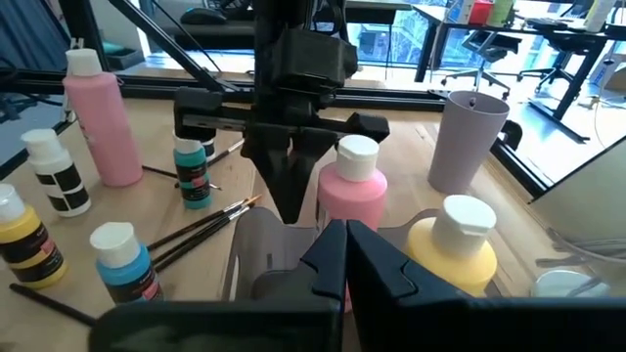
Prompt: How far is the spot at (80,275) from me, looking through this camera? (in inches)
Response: Roughly 11.9 in.

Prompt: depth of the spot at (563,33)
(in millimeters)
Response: Roughly 2218 mm.

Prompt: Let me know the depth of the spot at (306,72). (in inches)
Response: Roughly 8.6 in.

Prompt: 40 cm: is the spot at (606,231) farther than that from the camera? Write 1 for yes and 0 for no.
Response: 0

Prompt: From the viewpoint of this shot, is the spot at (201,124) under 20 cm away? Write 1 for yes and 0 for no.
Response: 0

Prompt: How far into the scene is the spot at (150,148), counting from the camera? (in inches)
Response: Roughly 19.2 in.

